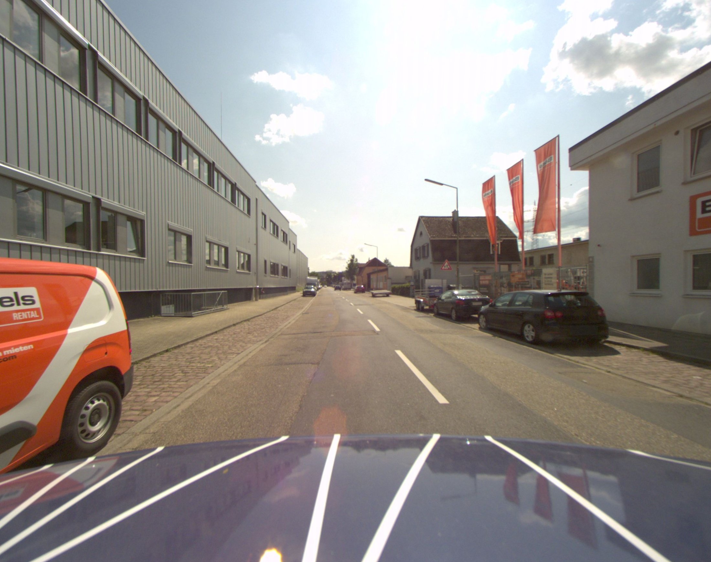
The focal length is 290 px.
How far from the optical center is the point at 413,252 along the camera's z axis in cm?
4321

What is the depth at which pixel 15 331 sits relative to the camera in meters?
2.05

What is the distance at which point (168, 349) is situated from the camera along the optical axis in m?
7.20

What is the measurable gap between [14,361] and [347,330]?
840 centimetres

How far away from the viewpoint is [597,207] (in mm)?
10551

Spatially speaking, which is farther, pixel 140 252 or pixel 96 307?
pixel 140 252

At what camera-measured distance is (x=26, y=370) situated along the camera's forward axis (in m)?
2.04

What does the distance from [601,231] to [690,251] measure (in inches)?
107

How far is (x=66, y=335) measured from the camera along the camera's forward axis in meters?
2.46

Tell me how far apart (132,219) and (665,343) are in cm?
1681

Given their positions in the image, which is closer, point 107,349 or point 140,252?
point 107,349

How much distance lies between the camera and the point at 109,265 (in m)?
9.64

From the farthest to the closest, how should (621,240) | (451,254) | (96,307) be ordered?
(451,254), (621,240), (96,307)

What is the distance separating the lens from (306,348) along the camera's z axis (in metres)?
7.77

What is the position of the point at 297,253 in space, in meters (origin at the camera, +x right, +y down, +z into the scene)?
(-11.46, -5.31, 56.62)

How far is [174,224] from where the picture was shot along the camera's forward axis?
1366 centimetres

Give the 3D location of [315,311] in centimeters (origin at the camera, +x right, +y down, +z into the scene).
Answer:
(-259, 196, 1849)

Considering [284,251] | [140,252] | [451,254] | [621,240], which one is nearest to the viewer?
[621,240]

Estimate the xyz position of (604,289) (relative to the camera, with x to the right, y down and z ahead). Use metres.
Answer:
(8.17, 0.31, 10.27)

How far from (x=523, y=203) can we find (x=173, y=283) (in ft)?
58.8

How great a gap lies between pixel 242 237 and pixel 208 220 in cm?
581

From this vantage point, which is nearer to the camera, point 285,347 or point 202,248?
point 285,347

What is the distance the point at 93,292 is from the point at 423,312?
1551 centimetres
